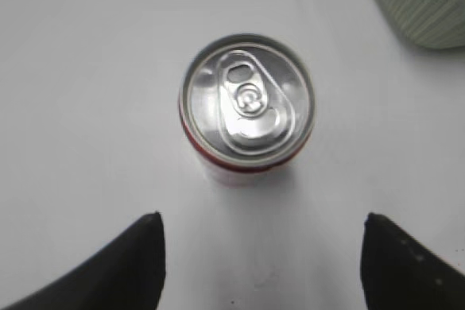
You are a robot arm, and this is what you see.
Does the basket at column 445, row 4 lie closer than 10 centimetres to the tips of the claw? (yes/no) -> No
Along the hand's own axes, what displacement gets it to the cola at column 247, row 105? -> Left 0.6 centimetres / up 2.3 centimetres / forward 6.8 centimetres
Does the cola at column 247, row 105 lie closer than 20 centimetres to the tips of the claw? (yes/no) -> Yes
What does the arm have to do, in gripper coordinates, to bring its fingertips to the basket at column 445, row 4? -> Right 13.6 centimetres / up 6.1 centimetres / forward 20.4 centimetres
